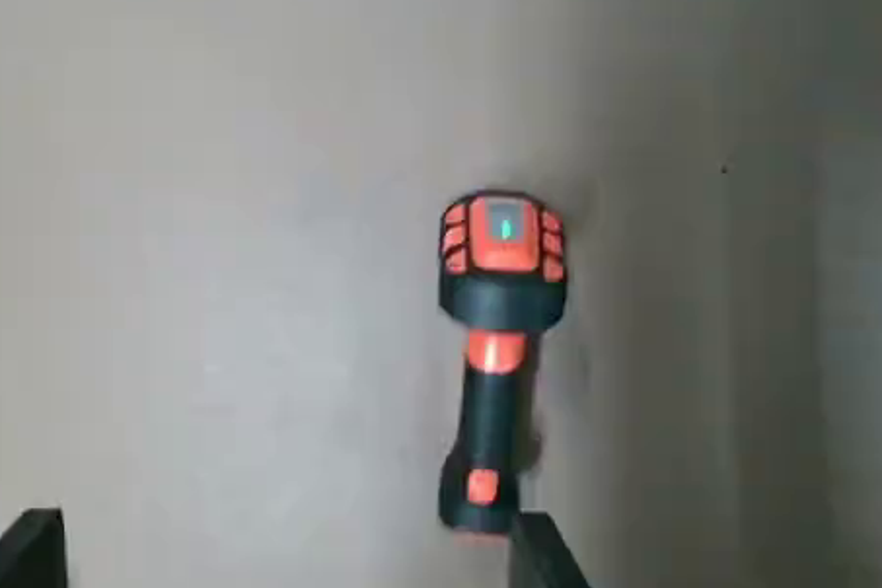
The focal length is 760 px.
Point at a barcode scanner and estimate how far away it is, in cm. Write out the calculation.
Location: (493, 357)
Edge pixels: (501, 532), (503, 191)
Size in the image = √((503 - 501)² + (532 - 191)²) = 341 px
Actual size ≈ 19.5 cm
Depth = focal length · actual size / size in the image = 760 · 19.5 / 341 = 43.5 cm
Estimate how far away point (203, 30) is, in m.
0.49
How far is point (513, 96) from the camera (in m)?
0.46
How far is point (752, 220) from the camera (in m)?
0.45
